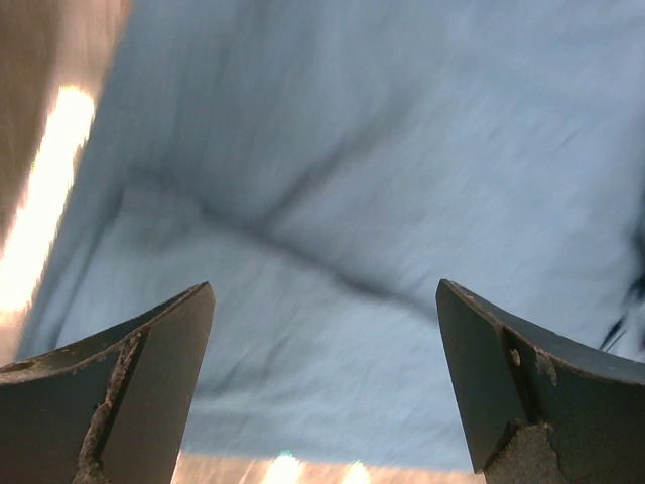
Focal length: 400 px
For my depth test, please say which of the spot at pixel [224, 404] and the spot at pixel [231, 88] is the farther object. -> Measured from the camera, the farther of the spot at pixel [224, 404] and the spot at pixel [231, 88] is the spot at pixel [224, 404].
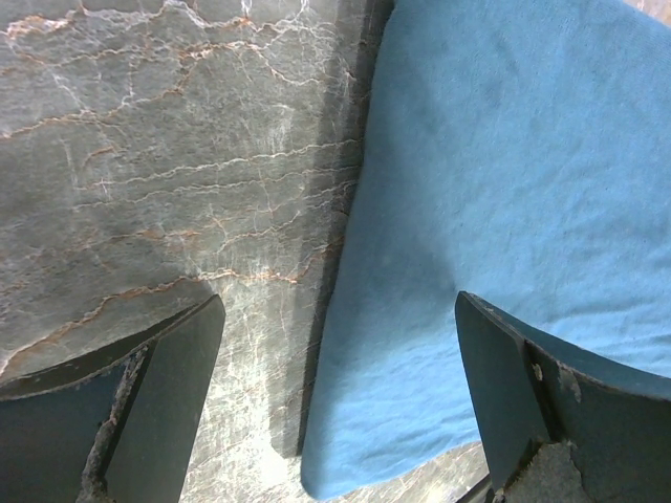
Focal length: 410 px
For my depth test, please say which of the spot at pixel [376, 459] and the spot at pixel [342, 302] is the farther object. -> Measured from the camera, the farther of the spot at pixel [376, 459] and the spot at pixel [342, 302] is the spot at pixel [376, 459].
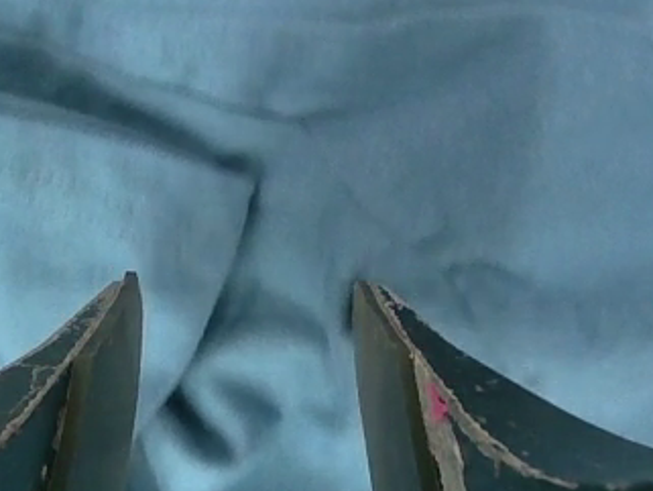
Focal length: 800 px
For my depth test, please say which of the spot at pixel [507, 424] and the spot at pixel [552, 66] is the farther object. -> Measured from the camera, the farther of the spot at pixel [507, 424] and the spot at pixel [552, 66] is the spot at pixel [552, 66].
